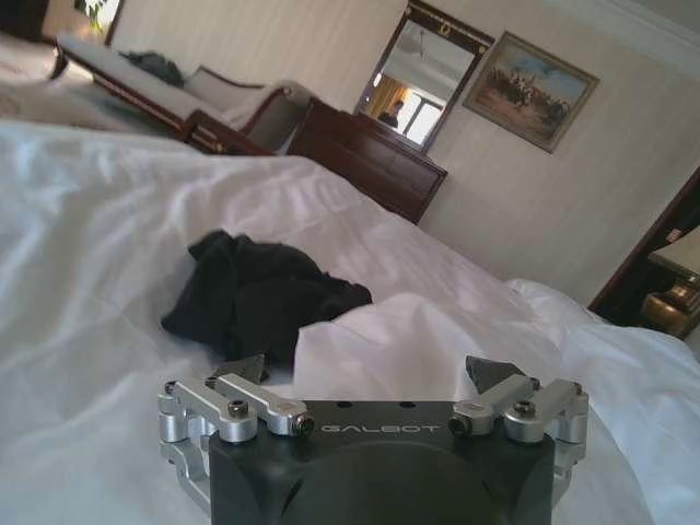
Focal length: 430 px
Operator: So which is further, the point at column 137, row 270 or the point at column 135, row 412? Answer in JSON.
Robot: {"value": "point at column 137, row 270"}
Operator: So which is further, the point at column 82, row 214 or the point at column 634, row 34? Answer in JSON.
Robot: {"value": "point at column 634, row 34"}
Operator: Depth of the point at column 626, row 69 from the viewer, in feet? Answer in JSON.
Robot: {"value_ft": 10.4}
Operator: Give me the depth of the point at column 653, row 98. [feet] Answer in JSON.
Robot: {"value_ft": 10.4}
